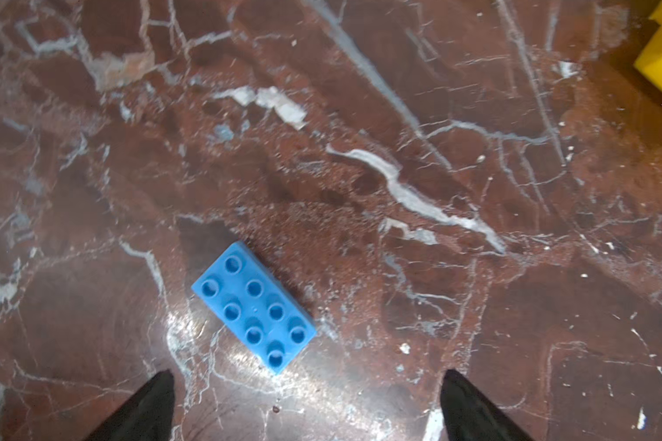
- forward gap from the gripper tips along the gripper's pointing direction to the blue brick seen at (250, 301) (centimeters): 6.1
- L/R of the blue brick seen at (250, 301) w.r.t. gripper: left
